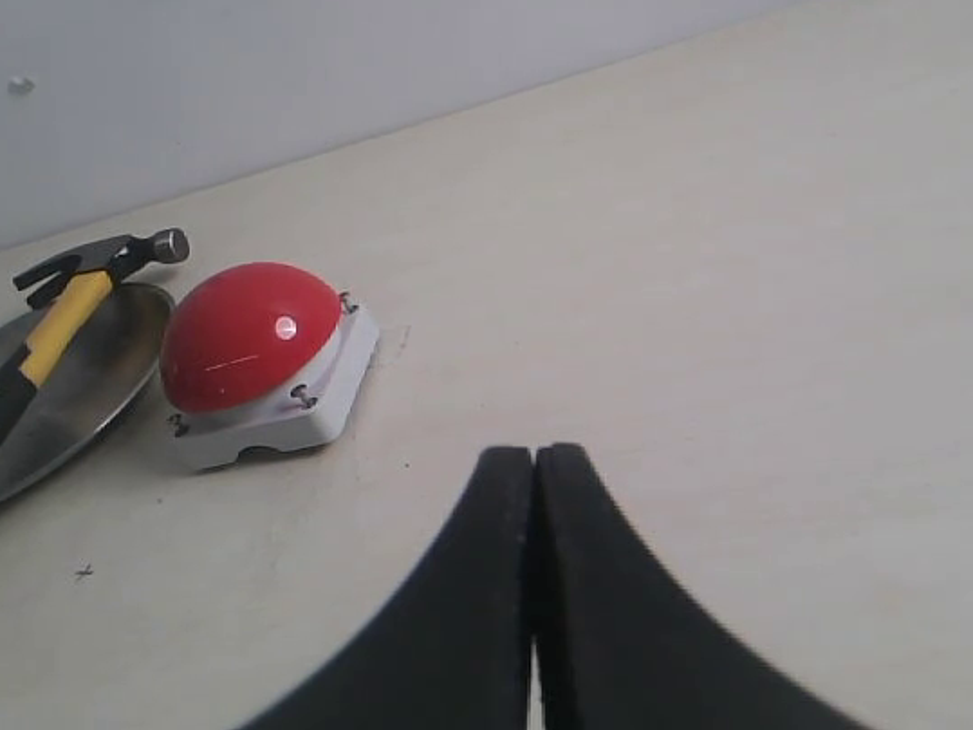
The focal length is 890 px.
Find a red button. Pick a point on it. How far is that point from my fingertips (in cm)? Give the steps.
Where the fingertips would meet: pixel (536, 514), depth ≈ 12.0 cm
Red button: pixel (251, 324), depth ≈ 42.2 cm
Ahead = object depth − fingertip depth = 42.2 − 12.0 = 30.2 cm
Right of the fingertips ≈ -13.1 cm
Down from the fingertips ≈ -0.5 cm
Total distance = √(ahead² + right² + down²) = √(30.2² + (-13.1)² + (-0.5)²) = 32.9 cm
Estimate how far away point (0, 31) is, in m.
0.684
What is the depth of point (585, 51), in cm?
67.9
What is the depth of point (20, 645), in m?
0.393
